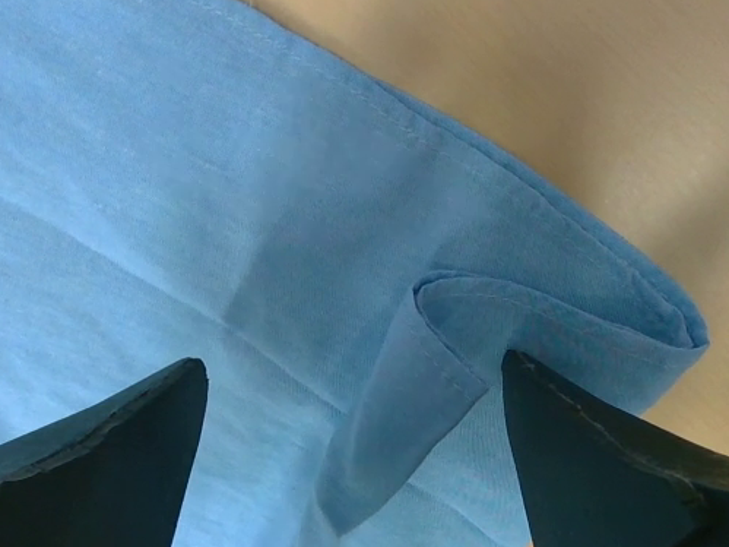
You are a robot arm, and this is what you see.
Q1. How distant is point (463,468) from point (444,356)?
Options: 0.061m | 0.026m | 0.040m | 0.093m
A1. 0.040m

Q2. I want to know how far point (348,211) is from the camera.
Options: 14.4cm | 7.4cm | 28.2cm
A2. 14.4cm

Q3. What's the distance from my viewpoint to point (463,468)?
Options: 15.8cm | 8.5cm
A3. 15.8cm

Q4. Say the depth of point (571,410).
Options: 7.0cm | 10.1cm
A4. 10.1cm

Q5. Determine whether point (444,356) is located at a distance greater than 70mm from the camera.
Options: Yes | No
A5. Yes

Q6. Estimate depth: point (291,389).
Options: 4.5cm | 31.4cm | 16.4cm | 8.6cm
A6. 16.4cm

